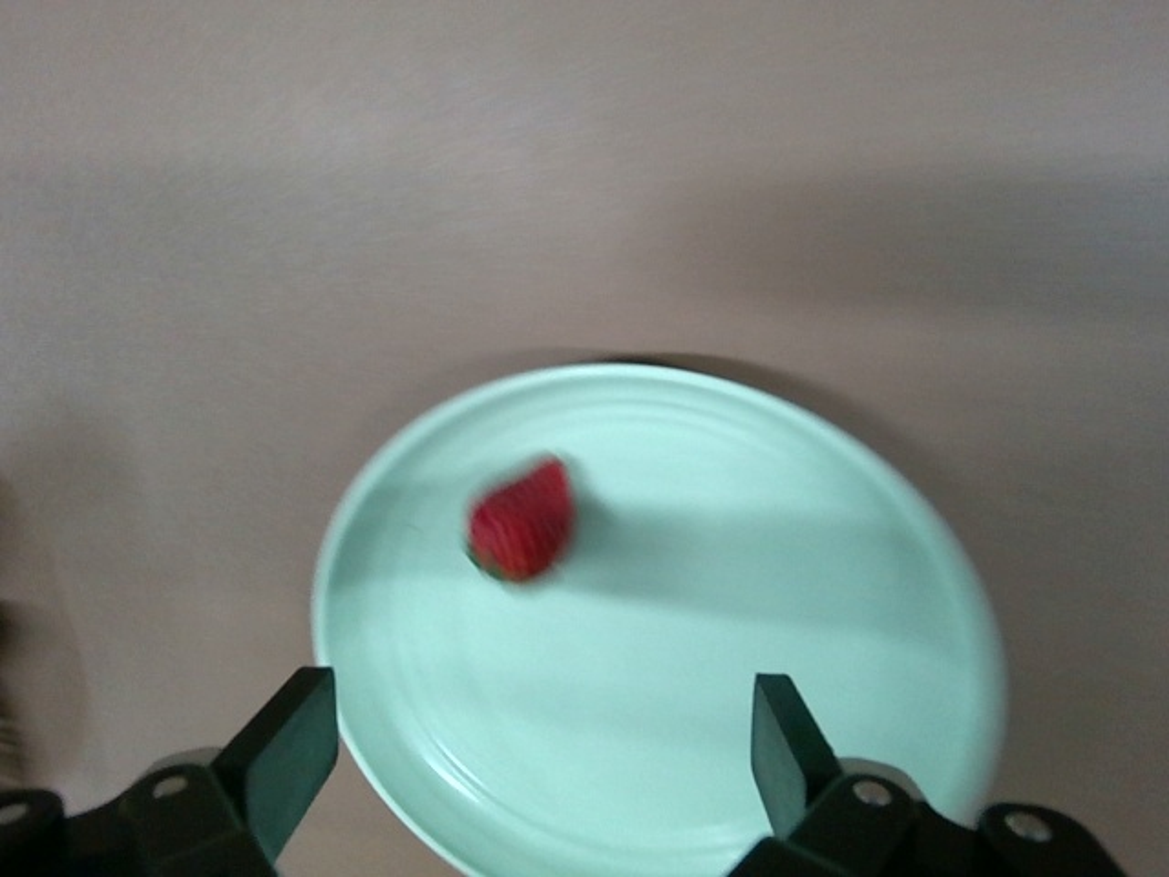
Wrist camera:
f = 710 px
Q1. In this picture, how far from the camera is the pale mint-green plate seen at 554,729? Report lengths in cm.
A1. 24.9 centimetres

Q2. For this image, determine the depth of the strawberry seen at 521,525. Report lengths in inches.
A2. 7.8 inches

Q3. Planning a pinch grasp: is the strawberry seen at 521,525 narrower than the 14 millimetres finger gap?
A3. no

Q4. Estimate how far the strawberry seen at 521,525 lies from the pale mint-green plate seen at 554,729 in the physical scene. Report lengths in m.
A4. 0.093 metres

